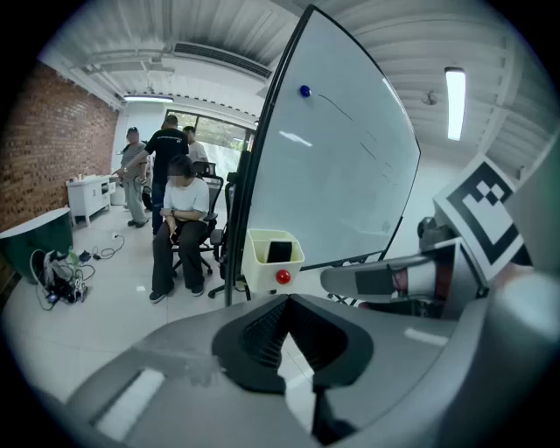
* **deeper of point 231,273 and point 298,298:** point 231,273
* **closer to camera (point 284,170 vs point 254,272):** point 254,272
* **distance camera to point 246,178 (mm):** 263
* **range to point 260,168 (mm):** 274
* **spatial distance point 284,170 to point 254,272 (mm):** 243
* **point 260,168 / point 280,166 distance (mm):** 50
